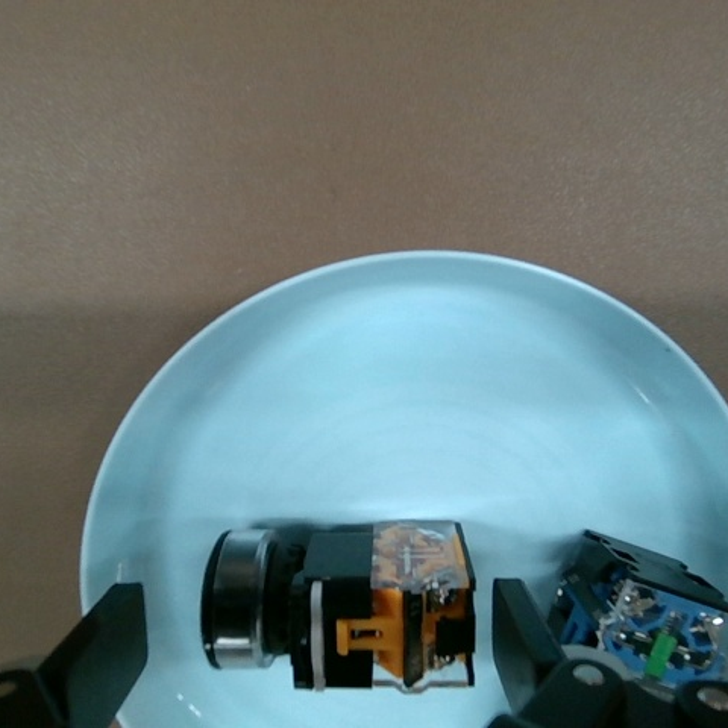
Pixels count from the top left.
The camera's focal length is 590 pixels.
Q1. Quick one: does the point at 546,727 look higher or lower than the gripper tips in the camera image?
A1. In the camera image, the point at 546,727 appears lower than the gripper tips.

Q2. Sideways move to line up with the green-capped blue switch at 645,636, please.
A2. I'd say 82 mm right.

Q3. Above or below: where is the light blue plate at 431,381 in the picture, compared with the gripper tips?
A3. In the picture, the light blue plate at 431,381 is above the gripper tips.

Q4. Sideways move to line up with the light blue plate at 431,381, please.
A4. I'd say 30 mm right.

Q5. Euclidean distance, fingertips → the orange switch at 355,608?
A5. Approximately 28 mm.

